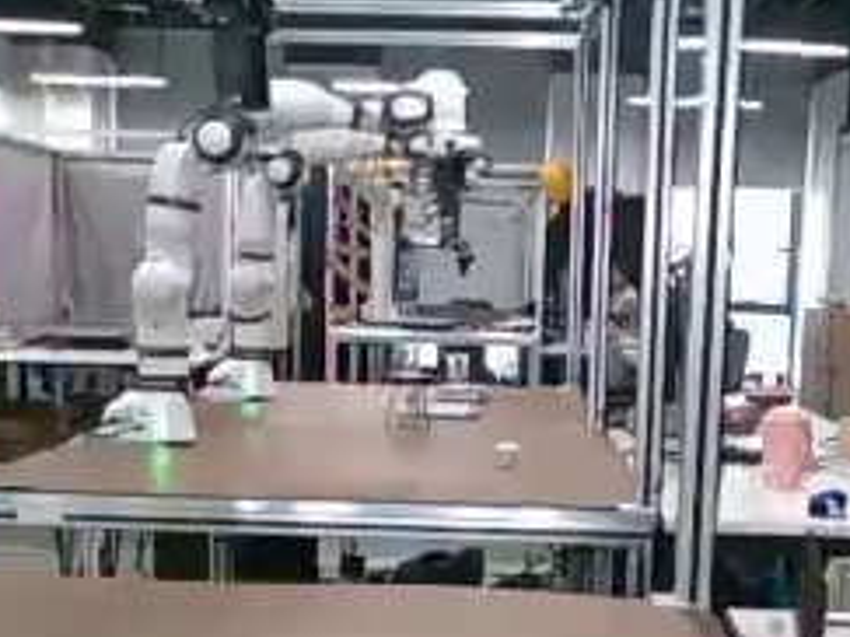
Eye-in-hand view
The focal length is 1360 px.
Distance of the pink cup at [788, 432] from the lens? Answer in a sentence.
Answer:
I'd estimate 108.7 inches.
